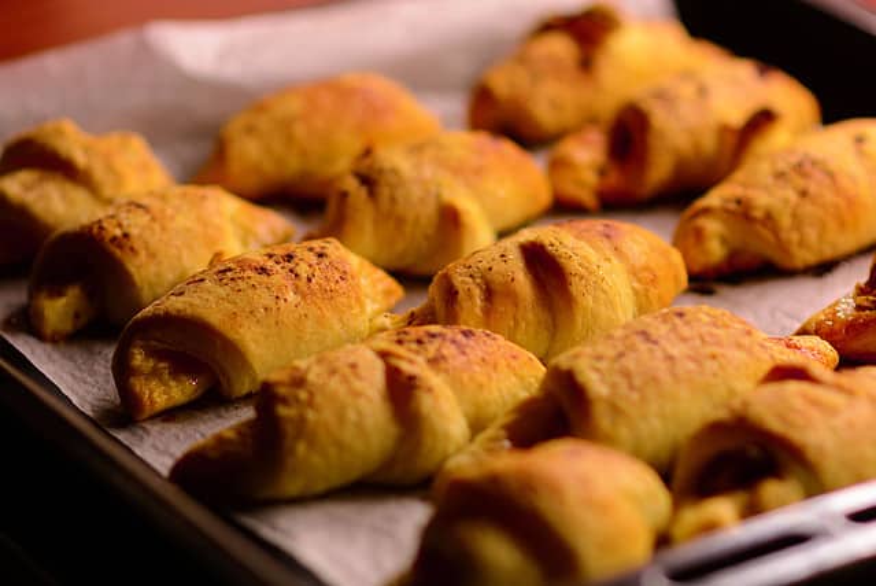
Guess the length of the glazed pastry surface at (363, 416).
9.1 cm
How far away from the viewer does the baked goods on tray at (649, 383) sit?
46.0 cm
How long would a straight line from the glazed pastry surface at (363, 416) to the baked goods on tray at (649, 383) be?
6.8 cm
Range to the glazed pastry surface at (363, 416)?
46.2 cm
